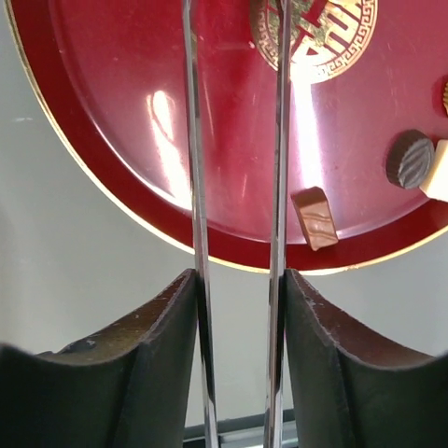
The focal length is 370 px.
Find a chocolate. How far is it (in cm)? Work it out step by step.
Location: (311, 204)
Edges: (306, 189), (325, 247)
Size in pixels = sqrt((325 - 306)**2 + (247 - 189)**2) = 61 px
Physical size ~ 3.9 cm
Depth = focal length * physical size / size in pixels = 370 * 3.9 / 61 = 23.7 cm
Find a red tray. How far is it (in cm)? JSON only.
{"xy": [104, 61], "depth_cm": 19.9}
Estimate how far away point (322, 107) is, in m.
0.219
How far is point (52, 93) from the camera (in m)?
0.190
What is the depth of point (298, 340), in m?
0.105
